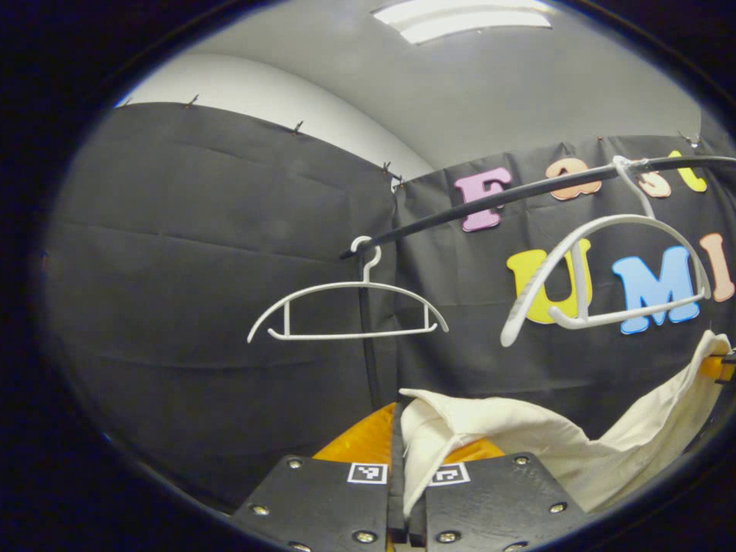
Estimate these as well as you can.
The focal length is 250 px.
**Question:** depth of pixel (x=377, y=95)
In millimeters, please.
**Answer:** 2030

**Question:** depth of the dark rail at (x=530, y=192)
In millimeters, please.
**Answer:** 253

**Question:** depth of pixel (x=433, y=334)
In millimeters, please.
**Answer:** 915

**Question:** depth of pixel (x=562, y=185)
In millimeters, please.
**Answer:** 220

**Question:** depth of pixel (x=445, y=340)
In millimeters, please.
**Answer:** 873

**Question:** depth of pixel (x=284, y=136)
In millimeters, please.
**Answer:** 1011

